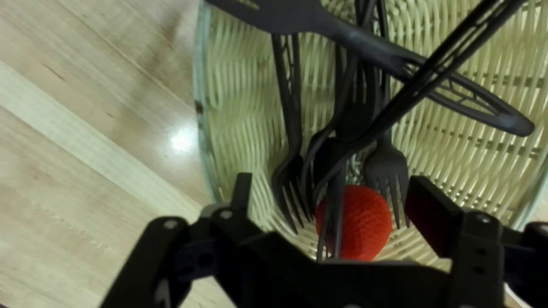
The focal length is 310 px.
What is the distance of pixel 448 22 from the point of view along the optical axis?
0.524 ft

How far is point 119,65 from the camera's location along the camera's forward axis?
18.4cm

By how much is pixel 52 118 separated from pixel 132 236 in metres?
0.101

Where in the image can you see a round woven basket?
[205, 128]

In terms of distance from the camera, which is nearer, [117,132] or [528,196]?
[528,196]

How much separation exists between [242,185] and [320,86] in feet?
0.267

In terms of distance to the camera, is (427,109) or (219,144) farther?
(427,109)

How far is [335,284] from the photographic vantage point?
0.074 meters

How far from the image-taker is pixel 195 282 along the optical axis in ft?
0.862

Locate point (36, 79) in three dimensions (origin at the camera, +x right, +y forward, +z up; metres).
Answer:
(-0.143, 0.189, 0.045)

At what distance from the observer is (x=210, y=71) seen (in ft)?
0.501

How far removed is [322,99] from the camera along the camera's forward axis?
0.188 metres

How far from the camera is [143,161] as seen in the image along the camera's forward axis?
213mm

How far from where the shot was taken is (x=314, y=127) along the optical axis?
0.194 m

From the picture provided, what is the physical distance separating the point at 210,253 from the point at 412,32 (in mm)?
147

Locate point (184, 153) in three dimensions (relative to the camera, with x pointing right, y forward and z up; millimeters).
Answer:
(-60, 210, 0)

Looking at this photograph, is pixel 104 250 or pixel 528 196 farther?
pixel 104 250

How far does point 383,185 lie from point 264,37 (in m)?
0.111
